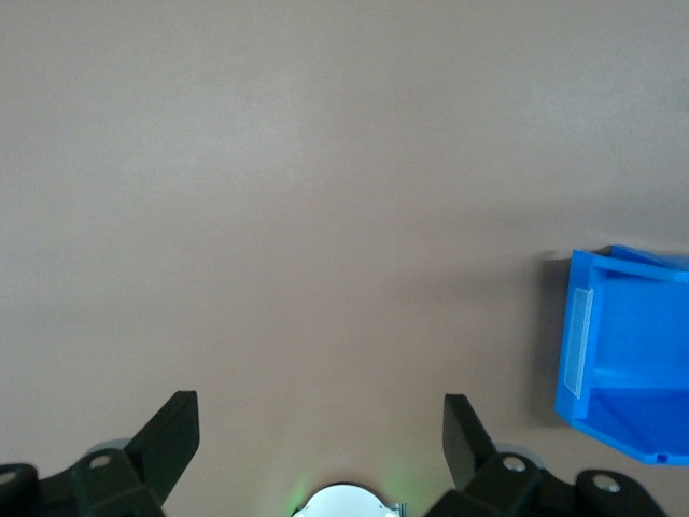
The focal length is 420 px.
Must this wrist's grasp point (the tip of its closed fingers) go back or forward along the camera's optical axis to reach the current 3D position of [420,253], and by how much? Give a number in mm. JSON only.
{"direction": "forward", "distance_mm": 450}

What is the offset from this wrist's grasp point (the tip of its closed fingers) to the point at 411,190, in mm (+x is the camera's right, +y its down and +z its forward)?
(102, -166, 432)

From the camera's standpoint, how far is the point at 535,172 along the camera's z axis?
1.896ft

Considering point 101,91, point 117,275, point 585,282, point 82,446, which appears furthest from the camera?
point 82,446

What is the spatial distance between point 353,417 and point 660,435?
1.380ft

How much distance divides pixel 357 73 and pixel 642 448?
1.978 ft

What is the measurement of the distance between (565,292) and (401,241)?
0.253 meters

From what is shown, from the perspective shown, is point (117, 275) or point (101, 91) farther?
point (117, 275)

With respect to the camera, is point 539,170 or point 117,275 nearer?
point 539,170

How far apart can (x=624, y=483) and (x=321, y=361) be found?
0.587 metres

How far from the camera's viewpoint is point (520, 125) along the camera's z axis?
56.7 centimetres

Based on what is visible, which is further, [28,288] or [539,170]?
[28,288]

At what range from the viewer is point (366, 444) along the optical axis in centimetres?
68.8

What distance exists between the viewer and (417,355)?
64.9 cm

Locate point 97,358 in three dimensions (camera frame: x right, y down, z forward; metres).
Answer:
(-0.419, 0.159, 0.692)

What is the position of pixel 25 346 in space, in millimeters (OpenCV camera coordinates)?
(-545, 140, 699)

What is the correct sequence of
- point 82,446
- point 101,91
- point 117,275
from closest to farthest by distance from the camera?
point 101,91 → point 117,275 → point 82,446

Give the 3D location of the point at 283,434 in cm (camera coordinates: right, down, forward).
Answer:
(-10.7, 28.7, 69.6)

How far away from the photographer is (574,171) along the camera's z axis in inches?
22.58

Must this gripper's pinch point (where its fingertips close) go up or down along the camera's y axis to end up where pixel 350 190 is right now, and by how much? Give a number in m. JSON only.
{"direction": "up", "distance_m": 0.167}

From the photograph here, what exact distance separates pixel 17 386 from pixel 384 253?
67.3 centimetres

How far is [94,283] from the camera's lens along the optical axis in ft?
2.179

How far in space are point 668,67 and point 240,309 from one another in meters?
0.679

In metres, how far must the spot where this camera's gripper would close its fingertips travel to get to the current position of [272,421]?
0.577

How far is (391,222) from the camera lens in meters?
0.608

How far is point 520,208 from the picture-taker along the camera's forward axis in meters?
0.590

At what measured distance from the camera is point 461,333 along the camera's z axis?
63.6cm
